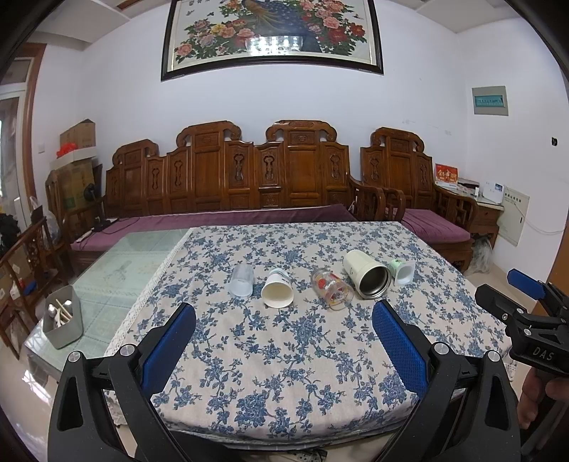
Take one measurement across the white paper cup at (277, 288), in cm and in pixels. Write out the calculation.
Physical size ≈ 6.8 cm
Edges: (265, 283), (293, 295)
Apparent size = sqrt((293 - 265)^2 + (295 - 283)^2) = 30 px
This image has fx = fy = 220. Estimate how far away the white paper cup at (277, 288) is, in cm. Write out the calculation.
Depth = focal length * physical size / apparent size = 220 * 6.8 / 30 = 49.9 cm
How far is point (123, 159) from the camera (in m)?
1.418
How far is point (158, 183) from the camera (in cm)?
149.5
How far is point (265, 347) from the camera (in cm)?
37.5
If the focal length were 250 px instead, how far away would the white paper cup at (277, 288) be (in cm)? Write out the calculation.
Depth = focal length * physical size / apparent size = 250 * 6.8 / 30 = 56.7 cm
